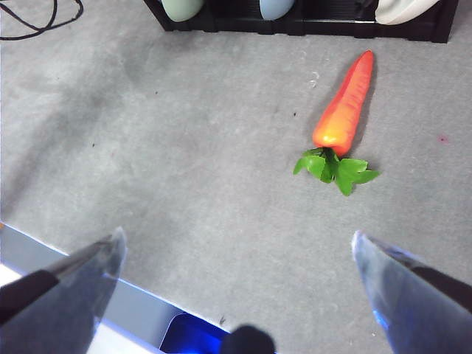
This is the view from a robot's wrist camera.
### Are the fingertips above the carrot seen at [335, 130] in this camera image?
no

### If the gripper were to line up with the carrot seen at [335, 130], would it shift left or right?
right

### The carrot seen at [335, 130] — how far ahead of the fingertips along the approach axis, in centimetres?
approximately 21.8 centimetres

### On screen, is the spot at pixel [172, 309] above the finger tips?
no

